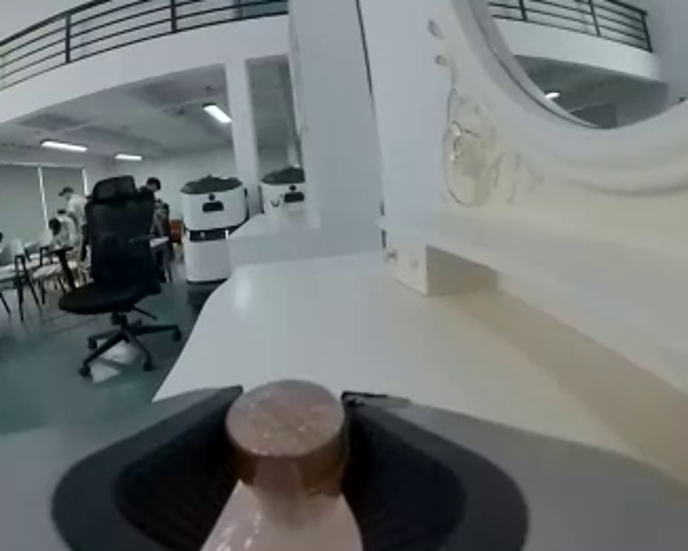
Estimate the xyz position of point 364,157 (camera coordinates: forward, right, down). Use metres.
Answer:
(1.137, 0.083, -0.437)

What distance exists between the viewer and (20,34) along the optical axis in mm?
2133

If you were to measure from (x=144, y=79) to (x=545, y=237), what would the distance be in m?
3.894

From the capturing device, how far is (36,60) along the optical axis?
2325 millimetres

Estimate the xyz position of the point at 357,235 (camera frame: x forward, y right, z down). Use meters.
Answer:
(1.215, 0.054, -0.152)

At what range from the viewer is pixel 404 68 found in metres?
0.707

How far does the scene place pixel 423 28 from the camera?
538 mm

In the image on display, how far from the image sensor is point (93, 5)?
227.9 centimetres

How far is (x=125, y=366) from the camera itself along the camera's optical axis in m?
1.604

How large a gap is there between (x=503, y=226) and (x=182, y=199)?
247.0 centimetres

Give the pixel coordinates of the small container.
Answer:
(283, 545)

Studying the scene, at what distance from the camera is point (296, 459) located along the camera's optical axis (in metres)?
0.085

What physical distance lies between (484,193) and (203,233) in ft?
7.634

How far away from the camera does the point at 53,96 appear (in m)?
2.460

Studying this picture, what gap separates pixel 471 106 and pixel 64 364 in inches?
95.19

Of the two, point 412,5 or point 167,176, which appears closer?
point 412,5

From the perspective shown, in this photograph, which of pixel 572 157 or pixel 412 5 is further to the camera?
pixel 412 5

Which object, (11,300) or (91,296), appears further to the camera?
(11,300)
